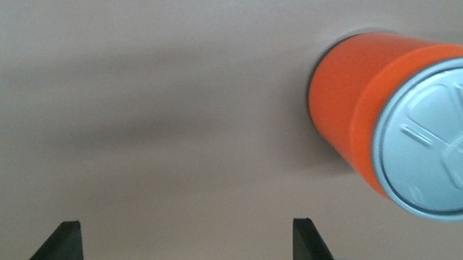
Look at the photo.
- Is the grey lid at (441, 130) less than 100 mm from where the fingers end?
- no
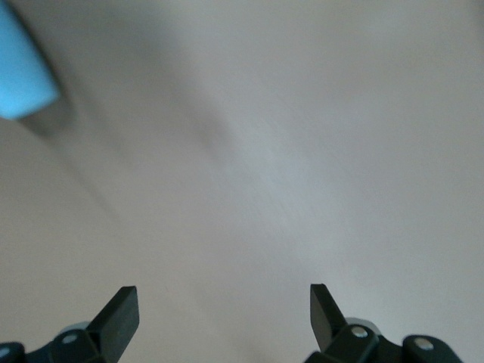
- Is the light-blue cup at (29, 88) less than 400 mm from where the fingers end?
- yes
